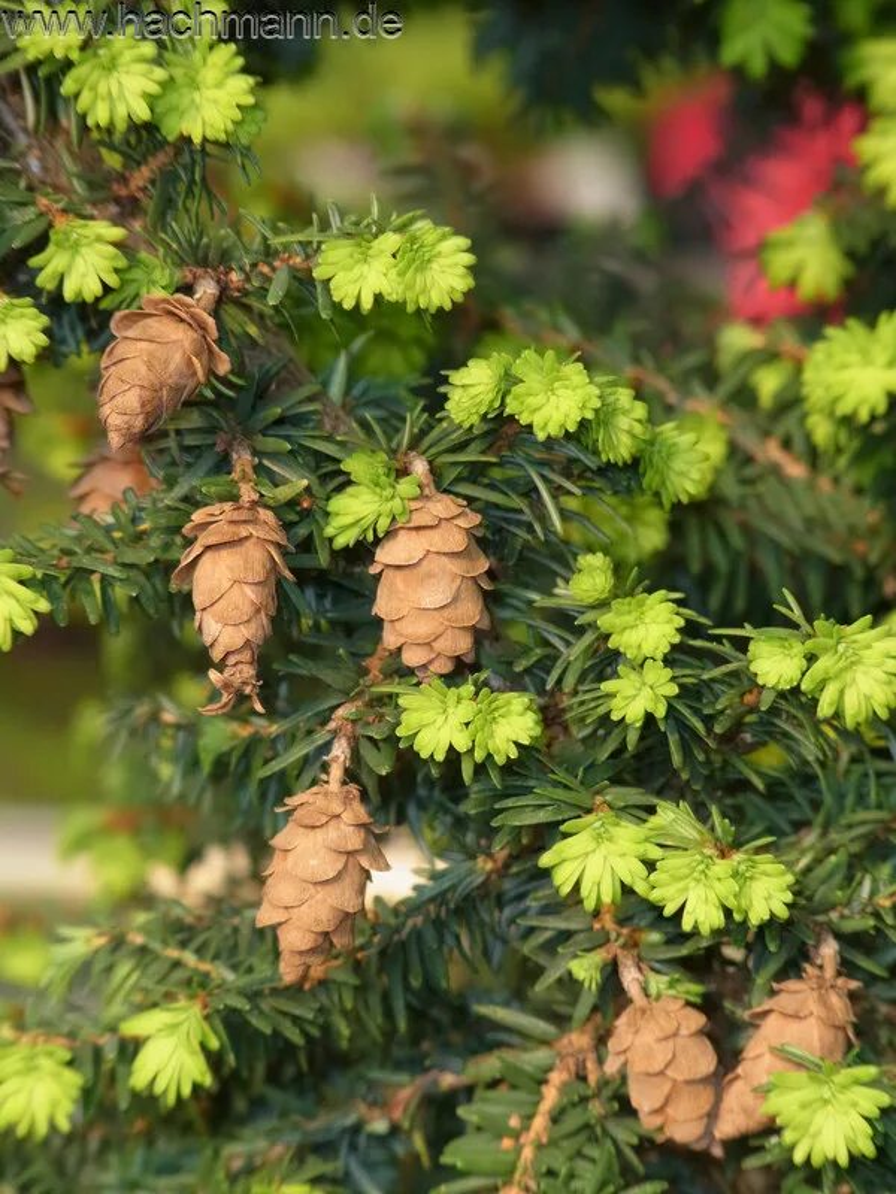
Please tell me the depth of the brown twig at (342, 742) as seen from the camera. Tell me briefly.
Estimated at 0.224m.
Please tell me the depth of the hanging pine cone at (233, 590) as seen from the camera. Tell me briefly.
Estimated at 0.212m.
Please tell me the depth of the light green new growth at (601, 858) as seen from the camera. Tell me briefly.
Estimated at 0.217m.
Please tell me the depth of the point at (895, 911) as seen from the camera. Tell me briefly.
Estimated at 0.227m.
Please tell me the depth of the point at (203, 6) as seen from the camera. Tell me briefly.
Estimated at 0.230m.
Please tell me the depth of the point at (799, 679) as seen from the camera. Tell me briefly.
Estimated at 0.218m.
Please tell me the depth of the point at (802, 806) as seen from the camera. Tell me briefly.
About 0.242m.
